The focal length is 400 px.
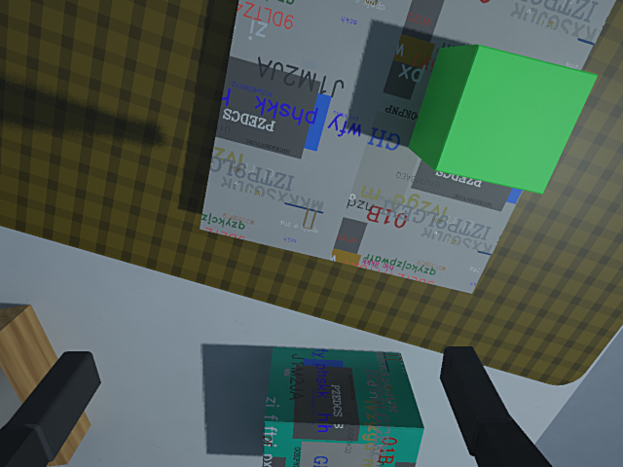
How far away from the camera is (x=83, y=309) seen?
0.841 feet

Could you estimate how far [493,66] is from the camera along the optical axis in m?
0.138

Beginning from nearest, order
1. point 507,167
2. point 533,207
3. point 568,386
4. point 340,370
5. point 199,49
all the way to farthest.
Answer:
1. point 507,167
2. point 199,49
3. point 533,207
4. point 340,370
5. point 568,386

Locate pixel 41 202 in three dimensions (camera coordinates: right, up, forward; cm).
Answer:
(-15.1, 1.7, 22.6)

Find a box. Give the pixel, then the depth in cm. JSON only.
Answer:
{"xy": [340, 410], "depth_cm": 22.2}

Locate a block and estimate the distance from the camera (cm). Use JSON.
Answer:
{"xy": [498, 116], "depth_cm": 14.5}

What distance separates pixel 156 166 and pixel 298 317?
124mm

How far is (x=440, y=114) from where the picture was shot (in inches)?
6.22

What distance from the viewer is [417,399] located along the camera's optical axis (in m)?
0.288

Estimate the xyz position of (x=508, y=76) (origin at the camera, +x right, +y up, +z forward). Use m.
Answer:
(0.068, 0.054, 0.140)

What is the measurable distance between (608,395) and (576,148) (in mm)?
1202

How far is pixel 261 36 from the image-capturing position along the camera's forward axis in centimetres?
17.4

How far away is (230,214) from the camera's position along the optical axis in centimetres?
20.6

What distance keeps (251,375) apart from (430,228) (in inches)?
6.25

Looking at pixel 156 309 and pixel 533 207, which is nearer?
pixel 533 207

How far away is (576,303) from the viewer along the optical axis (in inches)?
10.02

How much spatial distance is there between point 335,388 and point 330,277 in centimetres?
6.5

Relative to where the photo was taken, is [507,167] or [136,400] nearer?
[507,167]

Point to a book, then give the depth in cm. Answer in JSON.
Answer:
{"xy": [355, 124], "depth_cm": 18.9}

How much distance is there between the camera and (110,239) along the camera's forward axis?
23.5 centimetres
